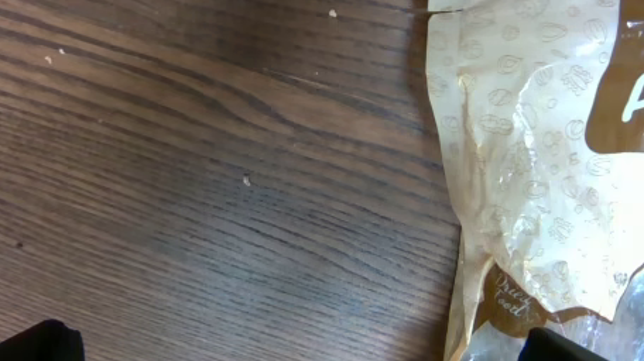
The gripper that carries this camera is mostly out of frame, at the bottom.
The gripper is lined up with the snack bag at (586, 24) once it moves 71 mm to the right and 59 mm up.
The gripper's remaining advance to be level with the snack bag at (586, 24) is 45 mm.
